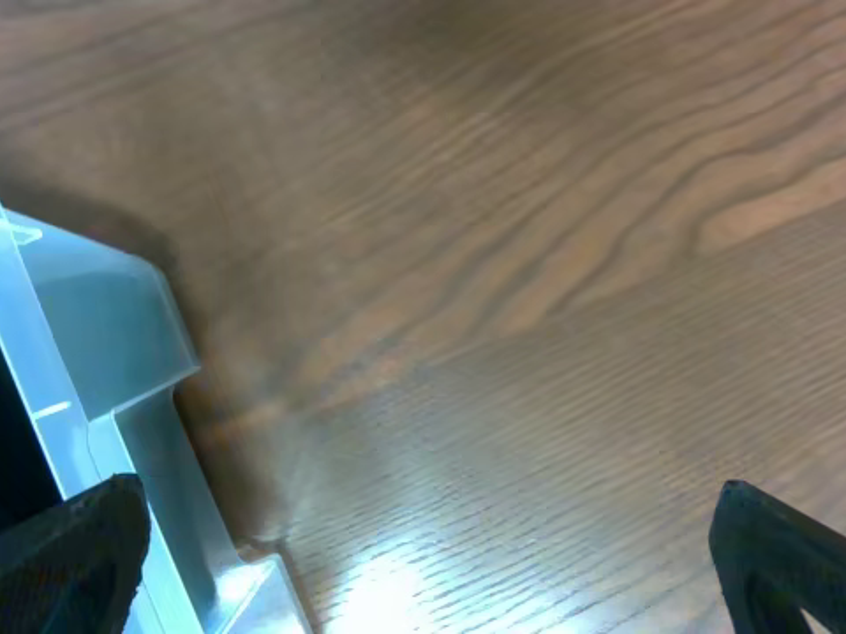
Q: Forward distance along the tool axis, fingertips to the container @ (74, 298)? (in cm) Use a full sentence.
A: Ignoring sideways offset, the container @ (74, 298) is ahead of the fingertips along the tool axis by 10.1 cm.
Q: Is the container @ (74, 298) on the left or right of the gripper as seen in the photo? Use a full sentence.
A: The lateral correction needed for the container @ (74, 298) is to the left.
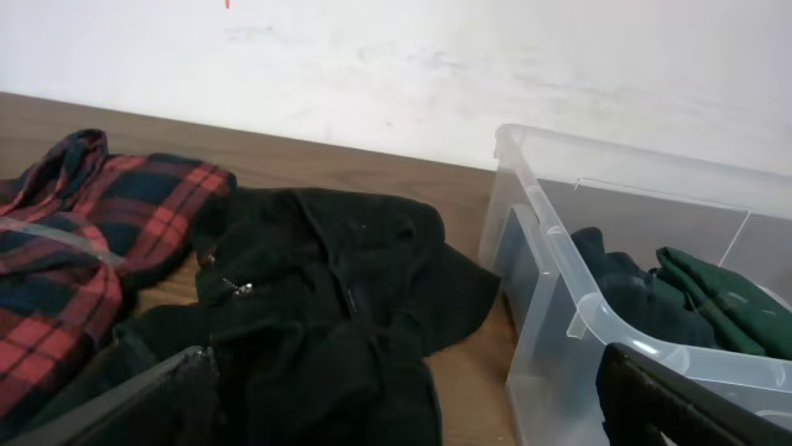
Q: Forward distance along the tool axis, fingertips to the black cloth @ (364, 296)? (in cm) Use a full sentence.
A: Ignoring sideways offset, the black cloth @ (364, 296) is ahead of the fingertips along the tool axis by 13.6 cm.
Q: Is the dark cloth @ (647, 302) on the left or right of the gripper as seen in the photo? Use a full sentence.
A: The lateral correction needed for the dark cloth @ (647, 302) is to the right.
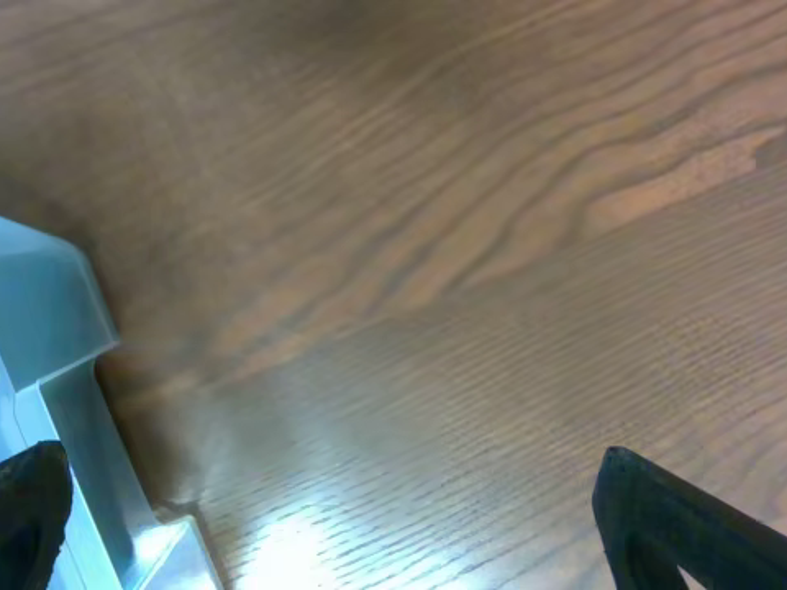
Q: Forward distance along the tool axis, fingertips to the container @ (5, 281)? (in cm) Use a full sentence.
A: Ignoring sideways offset, the container @ (5, 281) is ahead of the fingertips along the tool axis by 10.0 cm.
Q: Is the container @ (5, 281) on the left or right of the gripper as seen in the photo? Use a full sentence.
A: The lateral correction needed for the container @ (5, 281) is to the left.
